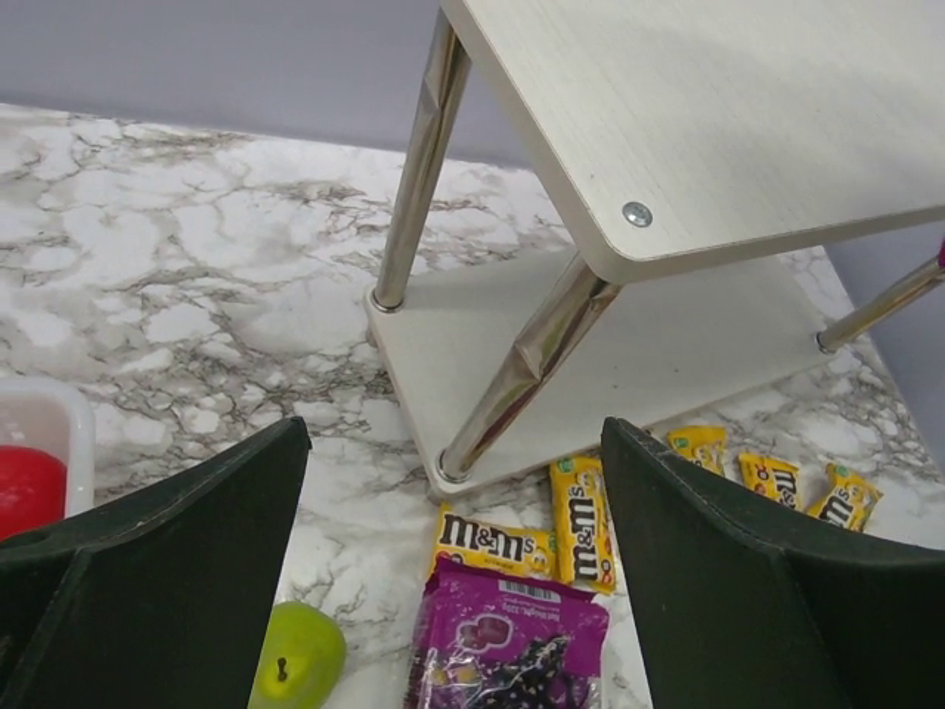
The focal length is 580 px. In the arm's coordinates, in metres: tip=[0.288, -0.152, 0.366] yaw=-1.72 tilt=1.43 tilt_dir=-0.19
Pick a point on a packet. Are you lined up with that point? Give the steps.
Packet: at (504, 641)
Going straight down, the gripper lands at: (333, 619)
Error right in the picture ≈ 0.110 m
Error up in the picture ≈ -0.019 m
Picture right, in the arm's axes = (cos(yaw), sin(yaw)) = (cos(-1.72), sin(-1.72)) = (-0.149, -0.989)
Picture up, in the arm's axes = (-sin(yaw), cos(yaw)) = (0.989, -0.149)
Move = error right × picture right + error up × picture up = 0.110 × (-0.149, -0.989) + (-0.019) × (0.989, -0.149) = (-0.035, -0.106) m
Target = tip + move = (0.288, -0.152) + (-0.035, -0.106) = (0.253, -0.258) m
Length of the move = √((-0.035)² + (-0.106)²) = 0.112 m
Lined up (within 0.02 m)? 0.112 ≥ 0.02, so no
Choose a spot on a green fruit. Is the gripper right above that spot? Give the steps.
Green fruit: at (303, 653)
Going straight down, the gripper lands at: (333, 619)
Error right in the picture ≈ -0.022 m
Error up in the picture ≈ -0.031 m
Picture right, in the arm's axes = (cos(yaw), sin(yaw)) = (cos(-1.72), sin(-1.72)) = (-0.149, -0.989)
Picture up, in the arm's axes = (-sin(yaw), cos(yaw)) = (0.989, -0.149)
Move = error right × picture right + error up × picture up = -0.022 × (-0.149, -0.989) + (-0.031) × (0.989, -0.149) = (-0.027, 0.026) m
Target = tip + move = (0.288, -0.152) + (-0.027, 0.026) = (0.261, -0.126) m
Length of the move = √((-0.027)² + 0.026²) = 0.037 m
Lined up (within 0.02 m)? 0.037 ≥ 0.02, so no
